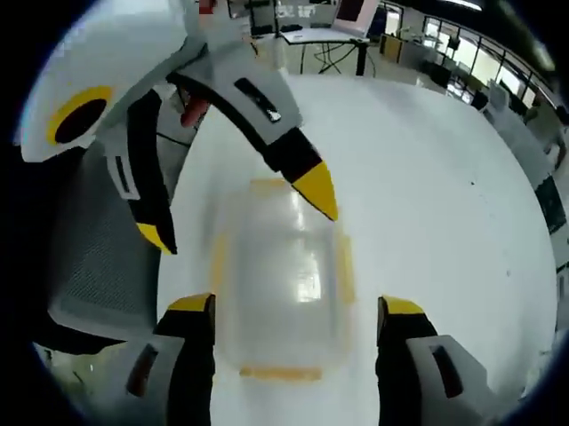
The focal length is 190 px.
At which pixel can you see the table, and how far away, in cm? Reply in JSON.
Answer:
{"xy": [444, 204], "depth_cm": 24.2}

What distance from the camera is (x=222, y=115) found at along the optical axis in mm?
391

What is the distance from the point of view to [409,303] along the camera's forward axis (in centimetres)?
8.4

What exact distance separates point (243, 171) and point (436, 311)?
356 millimetres

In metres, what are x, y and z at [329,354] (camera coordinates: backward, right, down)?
(-0.164, 0.042, 0.153)

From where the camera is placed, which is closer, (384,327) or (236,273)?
(384,327)

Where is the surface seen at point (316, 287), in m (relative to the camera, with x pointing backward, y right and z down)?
(-0.203, 0.029, 0.081)

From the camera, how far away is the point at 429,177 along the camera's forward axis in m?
0.27

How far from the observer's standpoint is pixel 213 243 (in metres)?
0.24

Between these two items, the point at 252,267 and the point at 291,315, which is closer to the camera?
the point at 291,315

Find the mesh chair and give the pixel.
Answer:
(97, 266)

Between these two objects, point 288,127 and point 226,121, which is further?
point 226,121

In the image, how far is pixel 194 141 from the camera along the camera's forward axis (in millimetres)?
350

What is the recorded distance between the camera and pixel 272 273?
213mm

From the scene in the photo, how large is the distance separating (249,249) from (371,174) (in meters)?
0.21

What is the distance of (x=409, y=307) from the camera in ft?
0.26

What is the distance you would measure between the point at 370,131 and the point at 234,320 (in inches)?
15.54

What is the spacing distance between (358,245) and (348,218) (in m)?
0.04

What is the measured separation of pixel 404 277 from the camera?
198mm
